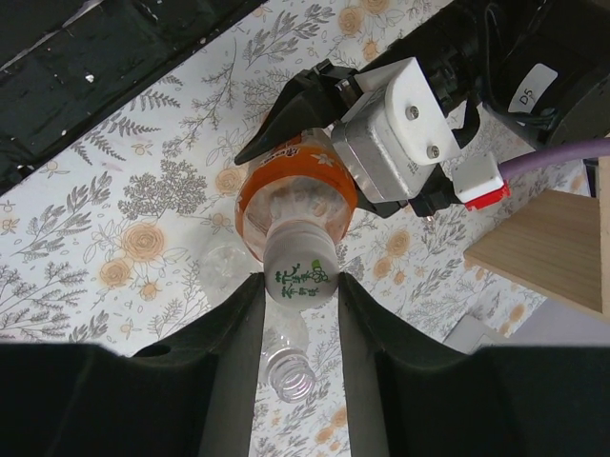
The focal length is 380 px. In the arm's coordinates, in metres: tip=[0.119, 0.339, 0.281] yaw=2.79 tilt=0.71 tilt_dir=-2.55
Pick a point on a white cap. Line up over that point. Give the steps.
White cap: pixel (299, 257)
Going straight down, the gripper lands at: (301, 280)
Gap right in the picture ≈ -0.004 m
Gap up in the picture ≈ 0.013 m
Picture right, in the arm's axes = (cos(yaw), sin(yaw)) = (cos(2.79), sin(2.79)) = (-0.939, 0.344)
Picture up, in the arm's axes = (-sin(yaw), cos(yaw)) = (-0.344, -0.939)
Move = gap right · picture right + gap up · picture up = -0.004 · (-0.939, 0.344) + 0.013 · (-0.344, -0.939) = (-0.001, -0.014) m
New position = tip + move = (0.119, 0.339) + (-0.001, -0.014) = (0.118, 0.325) m
Length of the move = √((-0.001)² + (-0.014)²) = 0.014 m
Lined up before moving (within 0.02 m)? 0.014 < 0.02, so yes
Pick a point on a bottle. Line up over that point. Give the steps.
Bottle: pixel (297, 199)
Going straight down, the gripper lands at: (301, 280)
Gap right in the picture ≈ 0.012 m
Gap up in the picture ≈ 0.027 m
Picture right, in the arm's axes = (cos(yaw), sin(yaw)) = (cos(2.79), sin(2.79)) = (-0.939, 0.344)
Picture up, in the arm's axes = (-sin(yaw), cos(yaw)) = (-0.344, -0.939)
Move = gap right · picture right + gap up · picture up = 0.012 · (-0.939, 0.344) + 0.027 · (-0.344, -0.939) = (-0.021, -0.021) m
New position = tip + move = (0.119, 0.339) + (-0.021, -0.021) = (0.098, 0.318) m
Length of the move = √((-0.021)² + (-0.021)²) = 0.030 m
Lined up before moving (within 0.02 m)? 0.030 ≥ 0.02, so no
